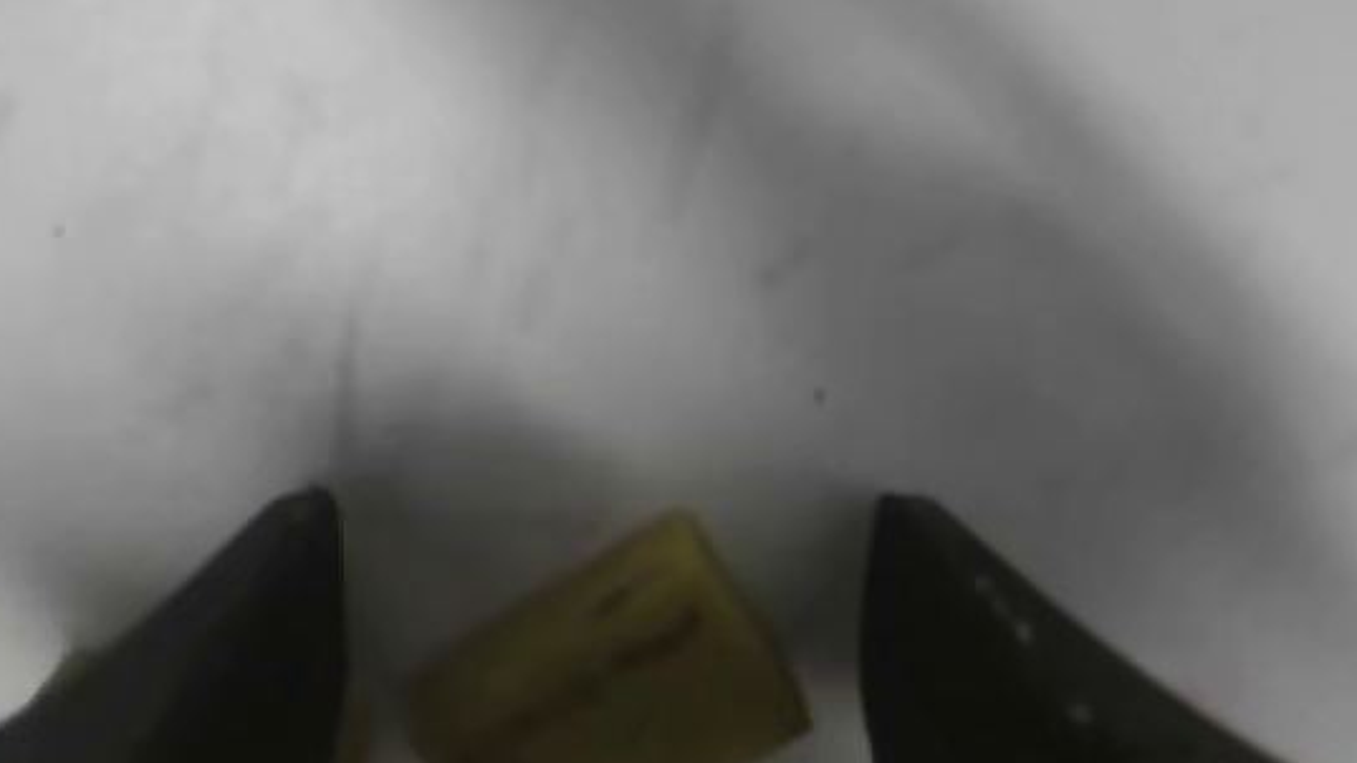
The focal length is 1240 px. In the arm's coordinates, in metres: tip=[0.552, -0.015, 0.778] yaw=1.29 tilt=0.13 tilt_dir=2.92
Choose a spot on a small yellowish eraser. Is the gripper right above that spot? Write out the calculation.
Small yellowish eraser: pixel (607, 728)
Where the gripper would land: (599, 621)
Error right in the image ~ 0.001 m
Error up in the image ~ -0.008 m
Image right, in the arm's axes = (cos(yaw), sin(yaw)) = (cos(1.29), sin(1.29)) = (0.277, 0.961)
Image up, in the arm's axes = (-sin(yaw), cos(yaw)) = (-0.961, 0.277)
Move = error right * image right + error up * image up = 0.001 * (0.277, 0.961) + (-0.008) * (-0.961, 0.277) = (0.008, -0.001) m
New position = tip + move = (0.552, -0.015) + (0.008, -0.001) = (0.560, -0.016) m
Length of the move = sqrt(0.008**2 + (-0.001)**2) = 0.008 m
Lined up (within 0.02 m)? 0.008 < 0.02, so yes
